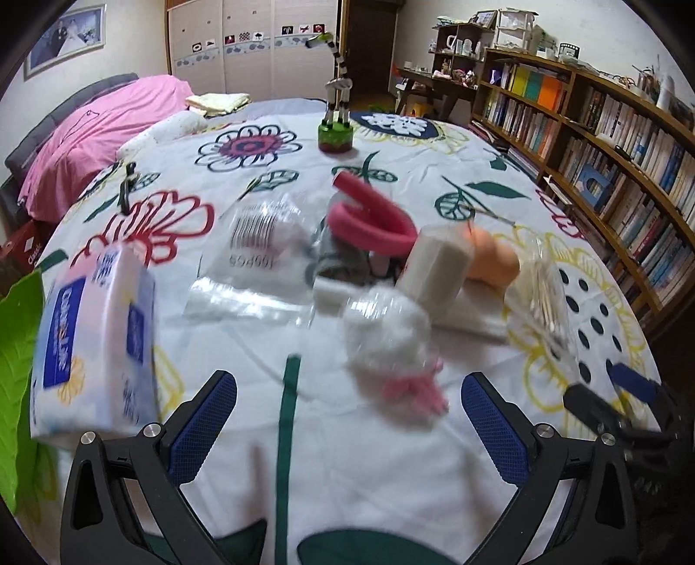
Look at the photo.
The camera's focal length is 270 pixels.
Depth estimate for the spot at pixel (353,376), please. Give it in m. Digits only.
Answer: 0.144
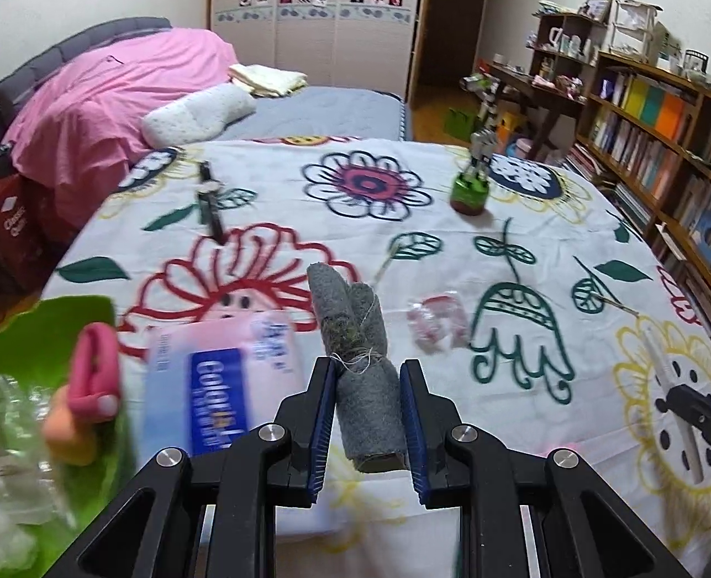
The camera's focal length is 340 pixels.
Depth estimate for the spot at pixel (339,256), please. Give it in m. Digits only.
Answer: 0.298
